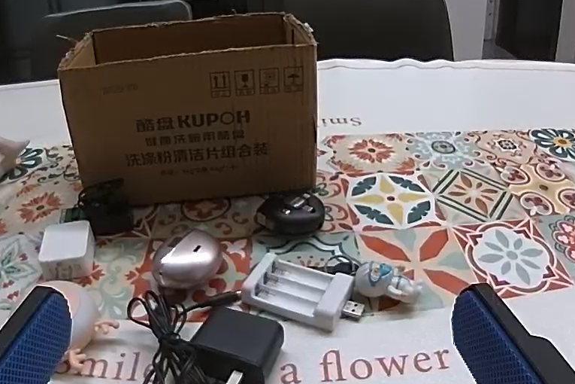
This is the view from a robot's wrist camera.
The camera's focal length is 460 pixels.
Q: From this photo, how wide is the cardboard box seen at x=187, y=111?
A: about 22.3cm
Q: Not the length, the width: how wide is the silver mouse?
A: about 5.7cm
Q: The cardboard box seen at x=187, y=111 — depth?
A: about 39.7cm
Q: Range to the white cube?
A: about 35.7cm
